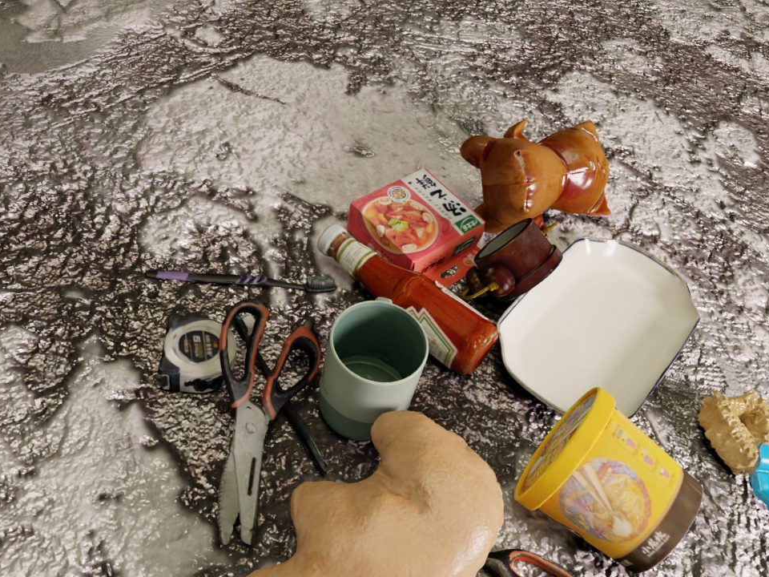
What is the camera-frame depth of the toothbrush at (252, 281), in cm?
73.2
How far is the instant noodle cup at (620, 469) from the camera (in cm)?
61.2
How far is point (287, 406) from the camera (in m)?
0.652
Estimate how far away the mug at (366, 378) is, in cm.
64.2
